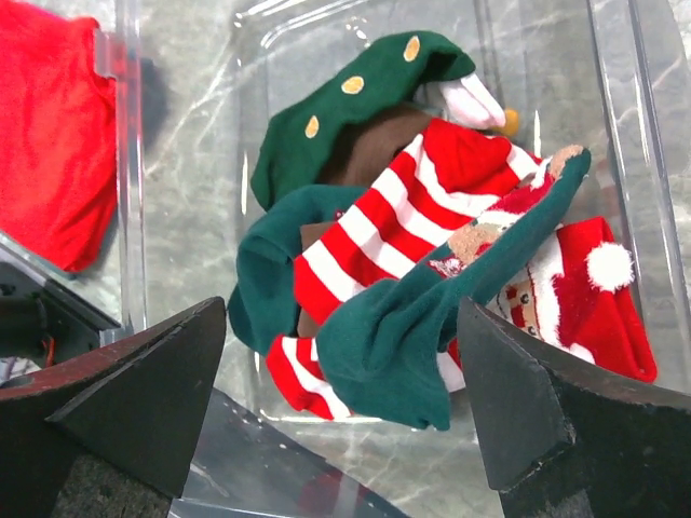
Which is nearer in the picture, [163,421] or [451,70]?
[163,421]

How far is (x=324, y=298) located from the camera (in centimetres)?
25.4

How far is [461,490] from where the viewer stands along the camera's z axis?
0.912 ft

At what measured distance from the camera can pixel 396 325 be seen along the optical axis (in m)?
0.191

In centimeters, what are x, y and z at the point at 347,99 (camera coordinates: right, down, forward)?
(-0.5, -10.6, 28.6)

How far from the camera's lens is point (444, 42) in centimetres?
24.4

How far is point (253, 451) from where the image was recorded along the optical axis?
341 mm

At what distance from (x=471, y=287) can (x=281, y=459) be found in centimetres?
23.8

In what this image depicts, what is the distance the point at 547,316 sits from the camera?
195 millimetres

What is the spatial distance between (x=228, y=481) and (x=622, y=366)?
1.012 ft

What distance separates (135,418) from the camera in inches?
3.53

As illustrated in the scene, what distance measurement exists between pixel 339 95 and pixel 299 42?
3.82 inches

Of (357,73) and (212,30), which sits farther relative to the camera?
(212,30)

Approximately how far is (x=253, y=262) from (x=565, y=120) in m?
0.224

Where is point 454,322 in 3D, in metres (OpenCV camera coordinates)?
(0.042, 0.028, 0.180)

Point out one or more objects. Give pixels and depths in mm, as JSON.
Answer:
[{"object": "red-and-white striped sock", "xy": [367, 254], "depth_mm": 249}, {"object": "white pompom", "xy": [610, 266], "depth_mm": 177}, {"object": "teal sock", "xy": [432, 324], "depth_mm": 185}]

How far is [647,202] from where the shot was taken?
249 mm

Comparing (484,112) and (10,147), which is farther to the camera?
(10,147)
